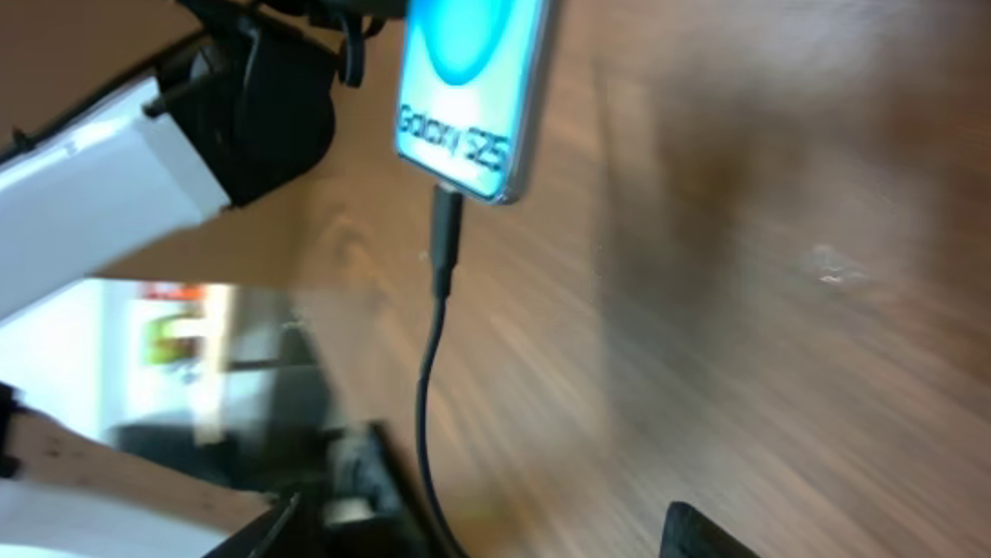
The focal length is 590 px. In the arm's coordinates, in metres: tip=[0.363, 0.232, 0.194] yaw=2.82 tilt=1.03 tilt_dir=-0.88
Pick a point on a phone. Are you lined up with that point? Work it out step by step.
Phone: at (480, 35)
Spot straight below the gripper: (945, 425)
Gap right in the picture ≈ -0.044 m
Gap up in the picture ≈ 0.109 m
Picture right, in the arm's axes = (cos(yaw), sin(yaw)) = (cos(2.82), sin(2.82)) = (-0.949, 0.316)
Picture up, in the arm's axes = (-sin(yaw), cos(yaw)) = (-0.316, -0.949)
Move = gap right × picture right + gap up × picture up = -0.044 × (-0.949, 0.316) + 0.109 × (-0.316, -0.949) = (0.007, -0.117) m
Target = tip + move = (0.363, 0.232) + (0.007, -0.117) = (0.370, 0.115) m
Length of the move = √(0.007² + (-0.117)²) = 0.117 m
Lined up (within 0.02 m)? 0.117 ≥ 0.02, so no
